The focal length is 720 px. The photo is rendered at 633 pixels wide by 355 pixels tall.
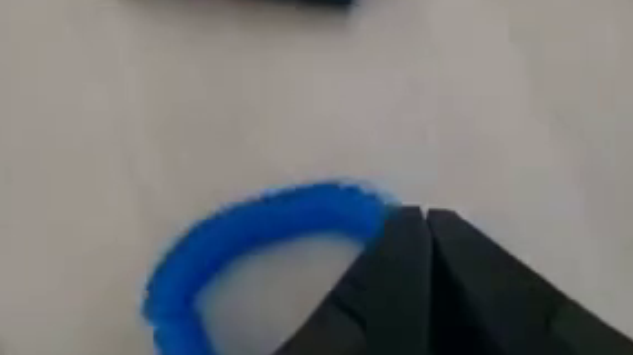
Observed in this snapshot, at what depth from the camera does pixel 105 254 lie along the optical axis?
0.506 feet

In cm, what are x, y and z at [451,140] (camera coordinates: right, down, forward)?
(3.1, -0.8, 16.3)

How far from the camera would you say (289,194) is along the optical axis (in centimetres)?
15.7

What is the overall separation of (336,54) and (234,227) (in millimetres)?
45

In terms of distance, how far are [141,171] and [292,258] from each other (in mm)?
37

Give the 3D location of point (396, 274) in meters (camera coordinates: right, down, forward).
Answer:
(0.009, 0.011, 0.081)

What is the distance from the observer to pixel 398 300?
0.075m

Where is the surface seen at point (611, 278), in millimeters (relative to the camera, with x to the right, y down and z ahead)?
(67, 23, 160)

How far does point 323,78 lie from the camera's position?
0.163 m

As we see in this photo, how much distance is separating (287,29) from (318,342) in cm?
10.9

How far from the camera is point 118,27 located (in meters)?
0.162

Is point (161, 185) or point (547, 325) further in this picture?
point (161, 185)

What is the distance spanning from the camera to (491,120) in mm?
164

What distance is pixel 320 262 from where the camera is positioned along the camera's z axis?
0.157 meters

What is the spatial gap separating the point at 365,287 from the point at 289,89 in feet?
0.296

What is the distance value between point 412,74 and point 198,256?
6.2cm

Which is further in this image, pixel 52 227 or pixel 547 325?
pixel 52 227

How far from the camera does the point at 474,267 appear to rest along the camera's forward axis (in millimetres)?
84

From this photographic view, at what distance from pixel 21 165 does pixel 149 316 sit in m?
0.042

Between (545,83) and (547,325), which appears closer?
(547,325)

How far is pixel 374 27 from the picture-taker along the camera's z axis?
0.166m
